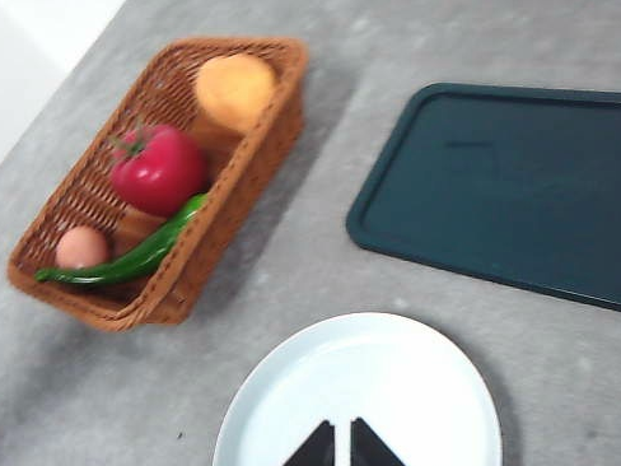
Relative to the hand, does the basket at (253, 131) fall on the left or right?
left
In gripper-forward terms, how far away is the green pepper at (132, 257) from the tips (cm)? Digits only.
34.4
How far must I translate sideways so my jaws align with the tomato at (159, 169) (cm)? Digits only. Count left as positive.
+14.9
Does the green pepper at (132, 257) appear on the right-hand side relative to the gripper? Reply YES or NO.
NO.
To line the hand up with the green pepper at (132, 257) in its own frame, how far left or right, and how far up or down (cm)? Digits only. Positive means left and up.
+16.8, -6.4
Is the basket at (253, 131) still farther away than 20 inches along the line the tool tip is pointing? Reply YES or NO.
NO.
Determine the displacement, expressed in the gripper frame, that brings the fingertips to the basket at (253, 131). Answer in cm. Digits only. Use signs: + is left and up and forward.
+6.7, +3.3, +36.5
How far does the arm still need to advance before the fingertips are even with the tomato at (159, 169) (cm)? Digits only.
38.1
